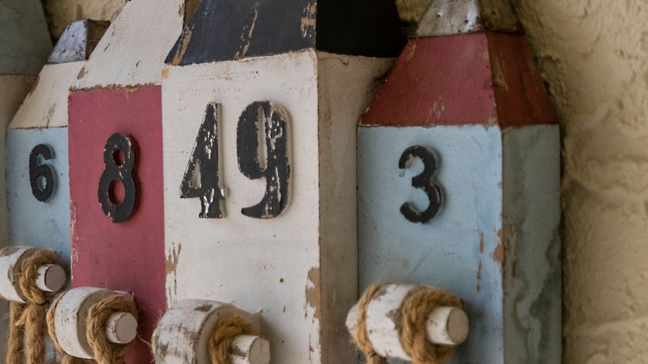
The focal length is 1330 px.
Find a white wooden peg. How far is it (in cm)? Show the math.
Location: (390, 321)
Edge pixels: (348, 316), (467, 329)
Size in pixels = √((467 − 348)² + (329 − 316)²) = 120 px
Real size ≈ 4.7 cm
Distance = focal length × real size ÷ size in pixels = 1330 × 4.7 ÷ 120 = 52.1 cm
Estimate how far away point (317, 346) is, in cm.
56.3
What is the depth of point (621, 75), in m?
0.557
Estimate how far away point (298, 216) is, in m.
0.568
